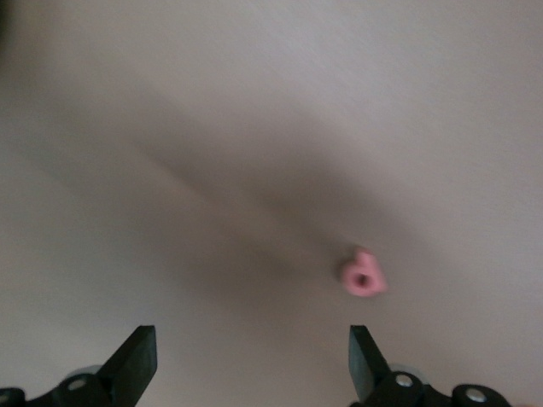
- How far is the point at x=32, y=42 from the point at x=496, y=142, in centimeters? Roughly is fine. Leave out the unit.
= 31
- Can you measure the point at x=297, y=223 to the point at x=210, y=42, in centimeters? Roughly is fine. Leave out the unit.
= 13
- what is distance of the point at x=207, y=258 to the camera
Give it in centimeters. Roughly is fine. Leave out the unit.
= 25
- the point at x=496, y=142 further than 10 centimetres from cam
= yes
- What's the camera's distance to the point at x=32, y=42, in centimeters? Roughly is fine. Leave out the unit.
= 22
